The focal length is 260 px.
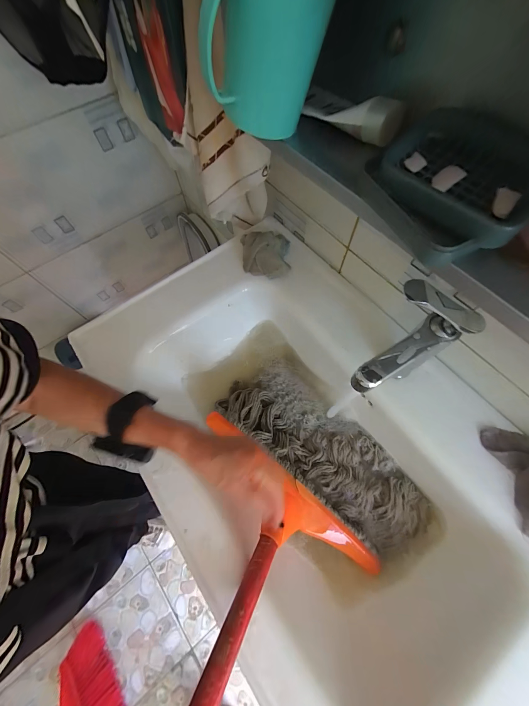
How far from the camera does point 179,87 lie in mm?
369

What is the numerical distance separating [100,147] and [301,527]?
3.127 feet

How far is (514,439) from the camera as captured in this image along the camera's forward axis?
0.358 m

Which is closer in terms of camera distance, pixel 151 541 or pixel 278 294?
pixel 278 294

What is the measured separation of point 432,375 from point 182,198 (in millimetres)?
926

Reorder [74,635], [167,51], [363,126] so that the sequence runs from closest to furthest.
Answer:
[363,126] → [167,51] → [74,635]

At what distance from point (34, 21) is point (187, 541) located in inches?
29.84

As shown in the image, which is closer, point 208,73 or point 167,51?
point 208,73

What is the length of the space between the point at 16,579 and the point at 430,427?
569 mm

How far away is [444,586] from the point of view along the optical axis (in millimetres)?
355

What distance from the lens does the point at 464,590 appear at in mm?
343

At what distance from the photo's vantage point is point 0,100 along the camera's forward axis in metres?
0.511

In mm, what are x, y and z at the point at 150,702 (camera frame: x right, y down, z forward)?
(-361, 1105, 810)

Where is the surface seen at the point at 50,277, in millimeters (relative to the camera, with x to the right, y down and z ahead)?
(-710, -249, 849)

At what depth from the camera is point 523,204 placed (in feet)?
0.603

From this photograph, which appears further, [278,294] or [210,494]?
[278,294]

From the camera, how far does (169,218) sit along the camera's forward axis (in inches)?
35.71

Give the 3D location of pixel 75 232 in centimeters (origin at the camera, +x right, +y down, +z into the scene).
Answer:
(-57.1, -36.6, 77.4)

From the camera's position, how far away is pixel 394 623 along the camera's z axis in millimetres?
342

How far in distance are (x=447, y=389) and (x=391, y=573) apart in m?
0.296

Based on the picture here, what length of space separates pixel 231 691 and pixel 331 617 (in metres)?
0.892

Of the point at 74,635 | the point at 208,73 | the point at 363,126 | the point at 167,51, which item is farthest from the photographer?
the point at 74,635

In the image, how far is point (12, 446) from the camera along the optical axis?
290 mm
